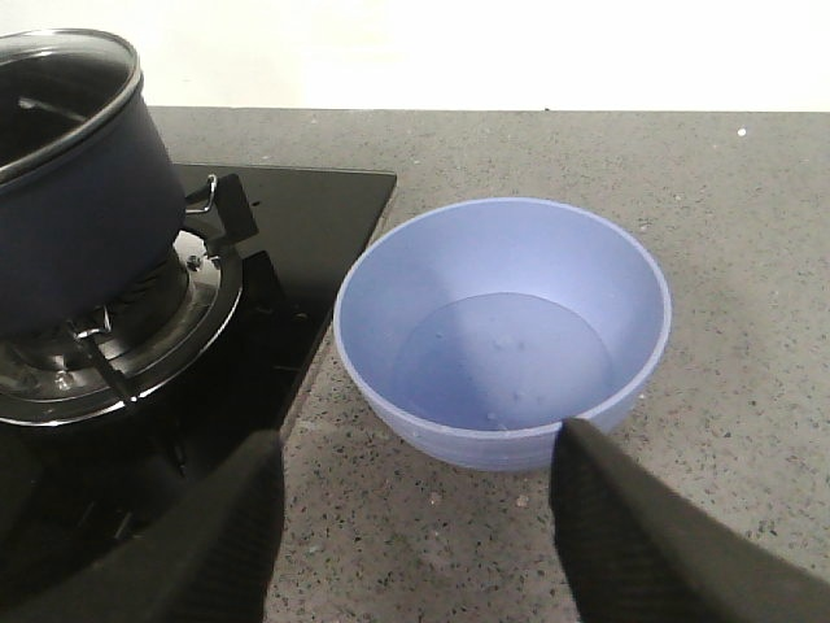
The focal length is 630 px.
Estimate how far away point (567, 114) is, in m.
0.516
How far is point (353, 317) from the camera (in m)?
0.312
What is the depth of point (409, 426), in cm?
24.9
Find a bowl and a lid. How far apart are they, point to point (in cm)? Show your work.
Bowl: pixel (499, 318), depth ≈ 34.9 cm
Lid: pixel (65, 78), depth ≈ 34.9 cm
Difference in the image plane ≈ 27.1 cm
Depth difference = 34.9 − 34.9 = 0.0 cm
Straight-line distance = √(difference in the image plane² + depth difference²) = √(27.1² + 0.0²) = 27.1 cm
